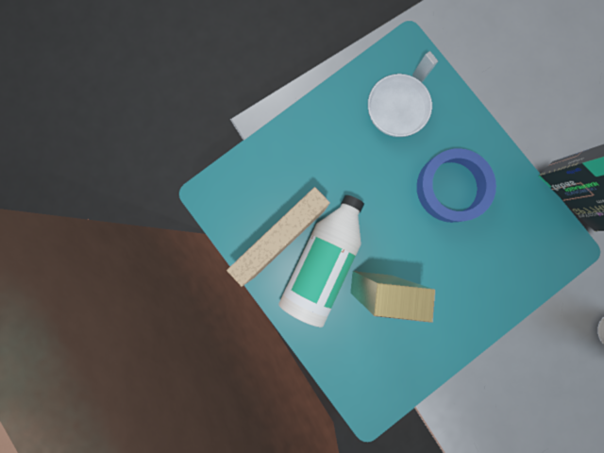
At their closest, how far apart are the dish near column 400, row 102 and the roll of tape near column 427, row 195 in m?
0.04 m
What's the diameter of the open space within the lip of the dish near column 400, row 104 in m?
0.09 m
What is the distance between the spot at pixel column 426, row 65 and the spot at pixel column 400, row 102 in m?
0.06 m
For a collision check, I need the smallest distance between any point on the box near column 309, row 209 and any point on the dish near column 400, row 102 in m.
0.14 m
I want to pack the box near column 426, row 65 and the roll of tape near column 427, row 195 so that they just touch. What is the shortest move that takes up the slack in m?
0.11 m
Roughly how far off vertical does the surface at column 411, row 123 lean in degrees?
89°
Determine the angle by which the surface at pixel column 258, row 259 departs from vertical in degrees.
90°
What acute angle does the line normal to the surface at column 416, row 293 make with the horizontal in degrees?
90°
